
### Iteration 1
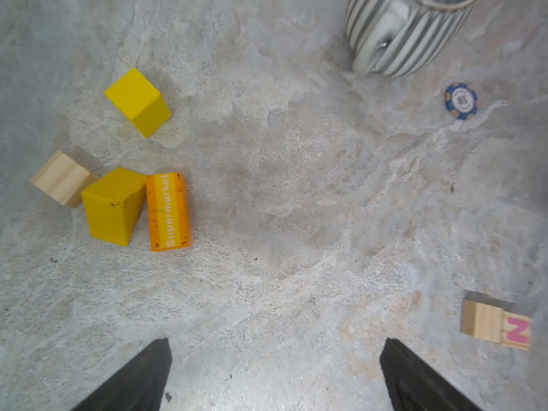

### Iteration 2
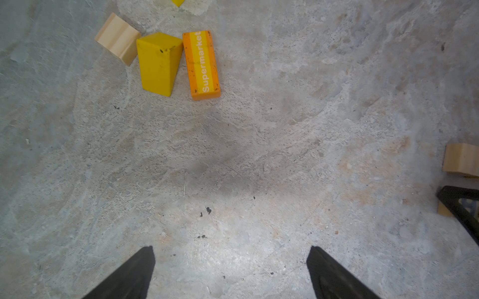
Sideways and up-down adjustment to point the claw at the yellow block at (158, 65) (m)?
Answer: Correction is 0.066 metres to the left and 0.091 metres up.
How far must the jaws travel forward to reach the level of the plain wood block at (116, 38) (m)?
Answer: 0.129 metres more.
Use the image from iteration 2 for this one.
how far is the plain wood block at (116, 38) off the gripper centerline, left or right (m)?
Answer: I'd say 0.106 metres to the left.
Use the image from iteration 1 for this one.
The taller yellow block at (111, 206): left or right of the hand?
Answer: Going by the photo, left.
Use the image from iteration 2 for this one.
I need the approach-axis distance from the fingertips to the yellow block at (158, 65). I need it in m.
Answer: About 0.114 metres, forward only.
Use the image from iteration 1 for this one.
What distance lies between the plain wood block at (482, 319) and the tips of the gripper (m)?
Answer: About 0.231 metres straight-line.
